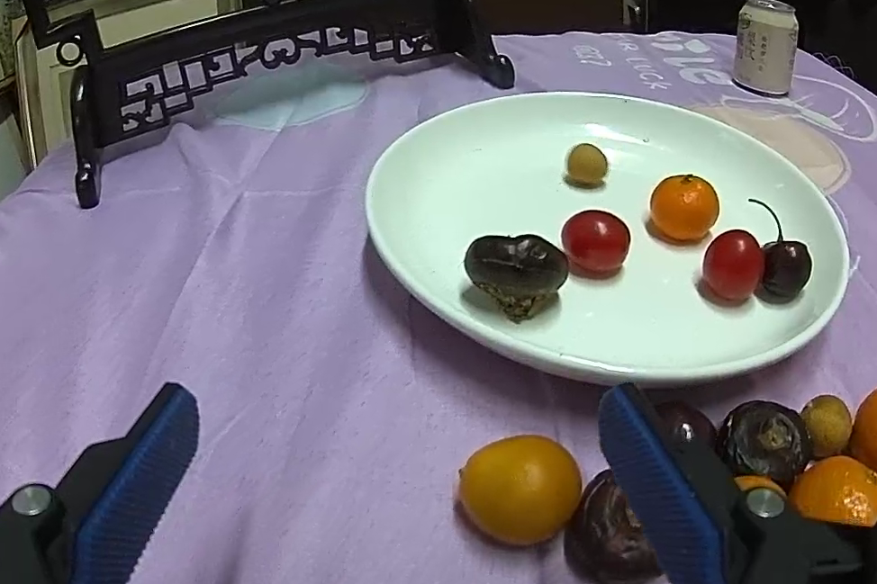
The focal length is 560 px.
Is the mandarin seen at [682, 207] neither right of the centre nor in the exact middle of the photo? no
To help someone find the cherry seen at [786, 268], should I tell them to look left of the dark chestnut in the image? no
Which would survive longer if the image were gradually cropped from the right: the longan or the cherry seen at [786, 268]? the longan
